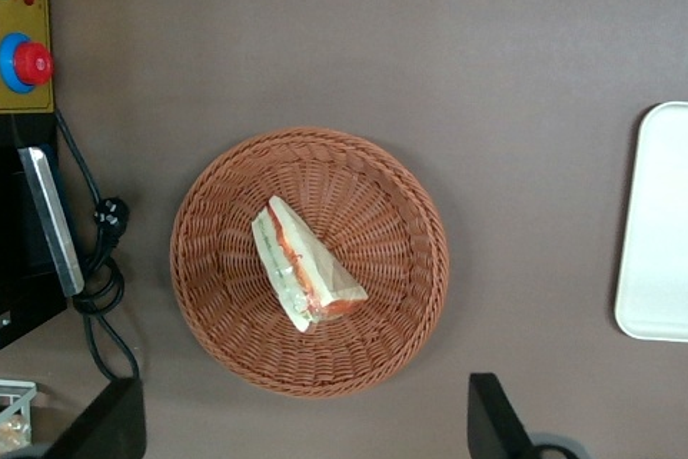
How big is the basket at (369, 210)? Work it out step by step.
Actual size ≈ 29.0 cm
Opposite edges: (174, 235), (446, 289)
Size in pixels = sqrt((446 - 174)^2 + (289 - 235)^2) = 277 px
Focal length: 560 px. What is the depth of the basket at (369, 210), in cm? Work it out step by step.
Distance = focal length * actual size / size in pixels = 560 * 29.0 / 277 = 58.6 cm
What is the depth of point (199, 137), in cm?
61.8
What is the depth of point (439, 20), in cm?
58.4
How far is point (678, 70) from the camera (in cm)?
57.9
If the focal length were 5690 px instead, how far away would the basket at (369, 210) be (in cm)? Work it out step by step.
Distance = focal length * actual size / size in pixels = 5690 * 29.0 / 277 = 595.7 cm
